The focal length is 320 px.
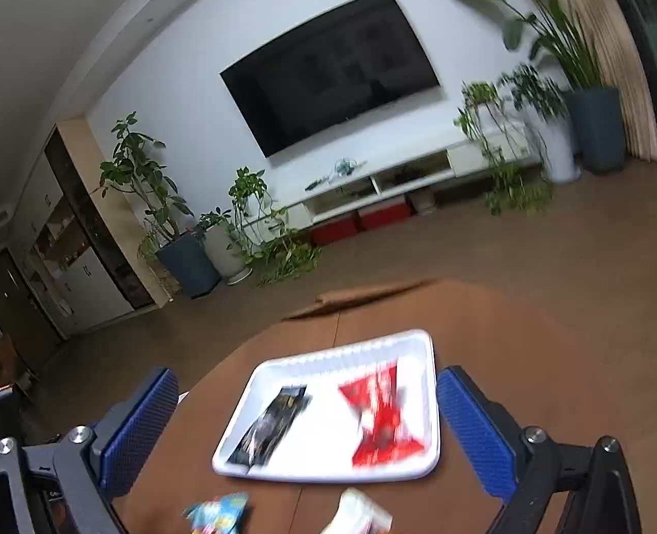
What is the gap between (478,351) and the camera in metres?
0.337

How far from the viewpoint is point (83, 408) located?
1.720 meters

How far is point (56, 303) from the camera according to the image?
3.278m

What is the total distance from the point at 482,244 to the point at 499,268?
22.3 cm

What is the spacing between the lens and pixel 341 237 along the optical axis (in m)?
2.218

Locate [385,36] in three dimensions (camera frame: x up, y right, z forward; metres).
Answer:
(1.495, 0.397, 1.607)

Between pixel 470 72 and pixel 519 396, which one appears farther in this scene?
pixel 470 72

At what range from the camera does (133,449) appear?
2.49 inches

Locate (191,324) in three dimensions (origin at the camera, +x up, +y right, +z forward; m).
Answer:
(-0.421, -1.009, 2.127)

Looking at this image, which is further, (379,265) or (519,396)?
(379,265)

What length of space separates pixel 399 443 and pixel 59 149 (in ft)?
12.103

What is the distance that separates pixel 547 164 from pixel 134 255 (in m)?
3.565

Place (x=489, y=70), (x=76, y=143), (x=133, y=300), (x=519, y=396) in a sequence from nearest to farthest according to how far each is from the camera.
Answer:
(x=519, y=396) < (x=489, y=70) < (x=76, y=143) < (x=133, y=300)

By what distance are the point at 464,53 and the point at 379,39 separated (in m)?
0.565

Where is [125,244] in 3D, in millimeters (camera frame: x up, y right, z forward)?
(241, -2007, 2633)

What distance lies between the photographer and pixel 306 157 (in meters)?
2.182

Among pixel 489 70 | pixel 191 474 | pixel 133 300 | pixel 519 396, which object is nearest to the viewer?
pixel 519 396

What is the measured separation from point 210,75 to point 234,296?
1728 millimetres

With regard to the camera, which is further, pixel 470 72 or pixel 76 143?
pixel 76 143

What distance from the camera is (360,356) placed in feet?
1.407

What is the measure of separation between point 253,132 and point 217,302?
1.304 metres

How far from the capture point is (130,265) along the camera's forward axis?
105.43 inches

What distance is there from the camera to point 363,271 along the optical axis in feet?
5.622
